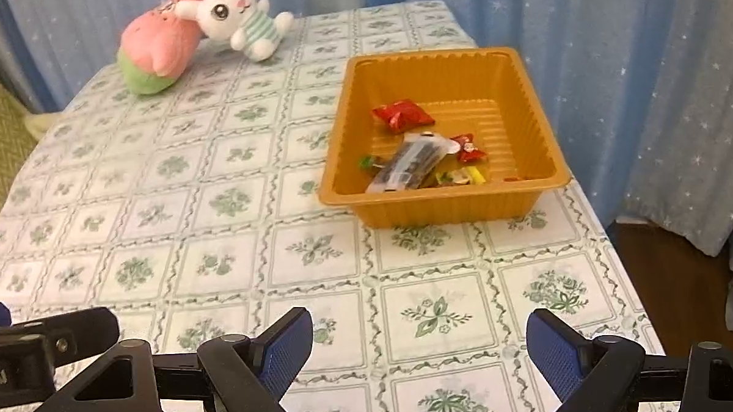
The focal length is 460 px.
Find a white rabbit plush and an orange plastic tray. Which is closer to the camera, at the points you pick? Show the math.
White rabbit plush: pixel (229, 14), depth ≈ 64.9 cm
Orange plastic tray: pixel (480, 91), depth ≈ 57.4 cm
Comparison: 57.4 < 64.9
Closer: orange plastic tray
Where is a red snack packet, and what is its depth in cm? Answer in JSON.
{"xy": [402, 116], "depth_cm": 52.2}
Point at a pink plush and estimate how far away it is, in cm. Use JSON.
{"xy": [161, 42], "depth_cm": 60.8}
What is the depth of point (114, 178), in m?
0.524
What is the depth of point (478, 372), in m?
0.321
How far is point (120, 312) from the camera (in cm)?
37.1
